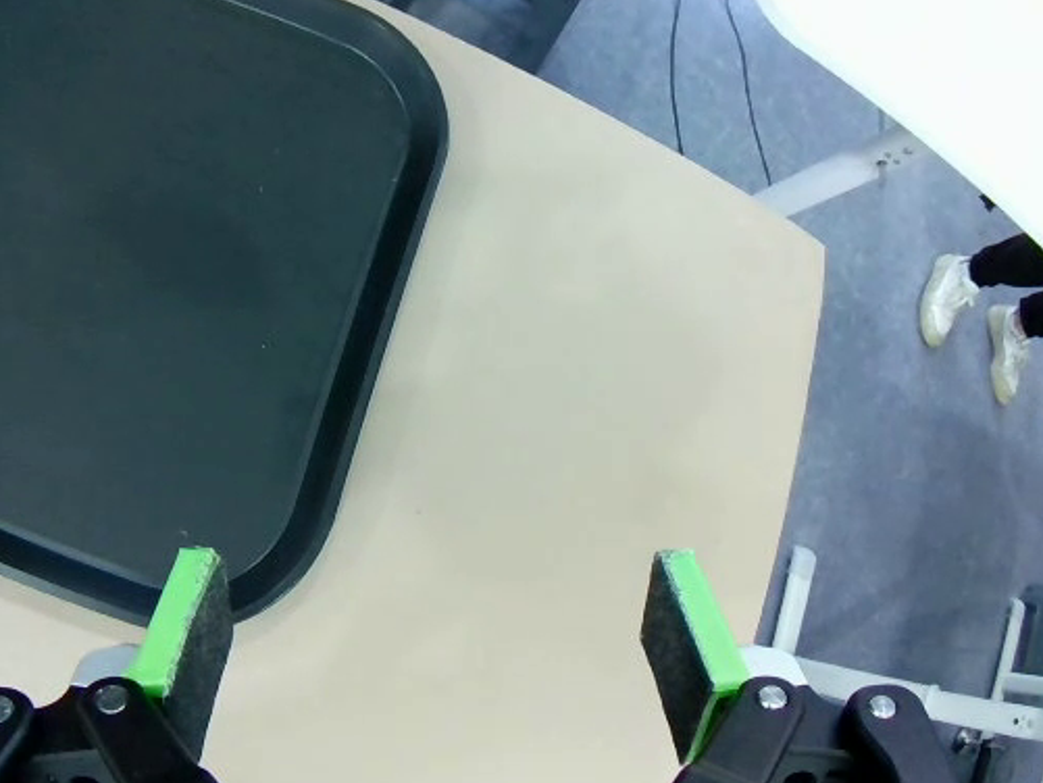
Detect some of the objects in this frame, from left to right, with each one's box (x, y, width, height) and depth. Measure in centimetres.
- white shoe: [920, 254, 58, 94], 157.6 cm
- white shoe: [987, 306, 44, 100], 163.0 cm

